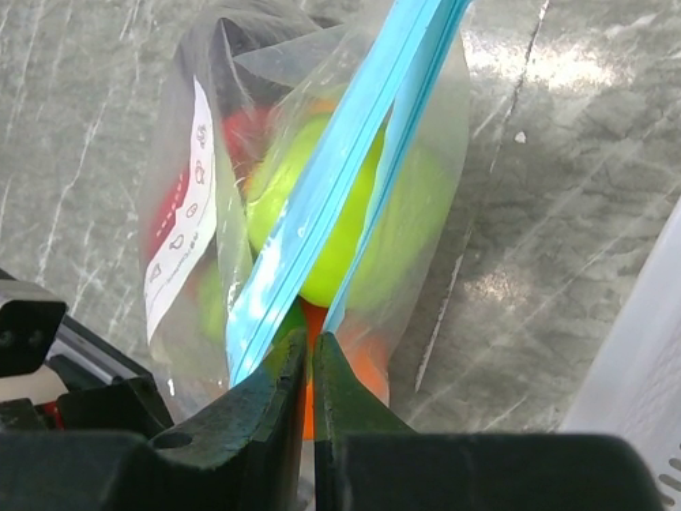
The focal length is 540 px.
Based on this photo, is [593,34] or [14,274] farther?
[14,274]

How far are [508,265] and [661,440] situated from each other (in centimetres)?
10.4

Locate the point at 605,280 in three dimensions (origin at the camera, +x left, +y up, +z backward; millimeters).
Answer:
(-122, -11, -249)

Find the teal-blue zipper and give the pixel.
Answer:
(352, 145)

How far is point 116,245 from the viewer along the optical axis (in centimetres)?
43.6

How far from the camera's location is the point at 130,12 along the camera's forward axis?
0.383m

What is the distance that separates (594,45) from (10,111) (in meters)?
0.486

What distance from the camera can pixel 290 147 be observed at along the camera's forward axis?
0.653 ft

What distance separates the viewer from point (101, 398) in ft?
0.875

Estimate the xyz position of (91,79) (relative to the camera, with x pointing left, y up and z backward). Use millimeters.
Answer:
(195, 138, -418)

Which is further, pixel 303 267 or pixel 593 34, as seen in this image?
pixel 593 34

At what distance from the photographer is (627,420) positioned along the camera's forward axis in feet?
0.557

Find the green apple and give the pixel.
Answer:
(345, 213)

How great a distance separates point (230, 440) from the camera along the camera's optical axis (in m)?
0.074

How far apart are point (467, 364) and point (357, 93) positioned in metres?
0.216

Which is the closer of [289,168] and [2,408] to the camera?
[289,168]

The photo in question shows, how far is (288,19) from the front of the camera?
0.969 feet

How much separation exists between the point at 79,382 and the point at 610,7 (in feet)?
1.570

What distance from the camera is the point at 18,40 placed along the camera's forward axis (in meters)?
0.461
